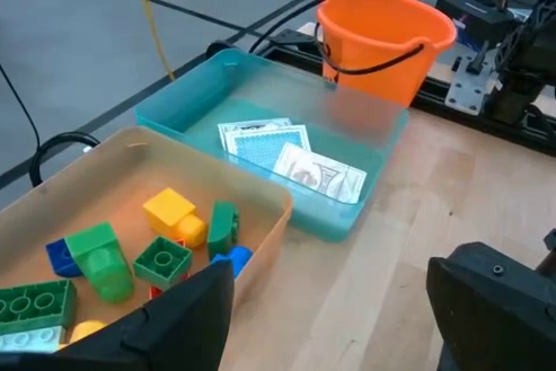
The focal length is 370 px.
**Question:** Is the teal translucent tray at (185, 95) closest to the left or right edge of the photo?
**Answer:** left

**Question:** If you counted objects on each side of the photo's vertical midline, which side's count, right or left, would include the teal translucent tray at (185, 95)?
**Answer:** left

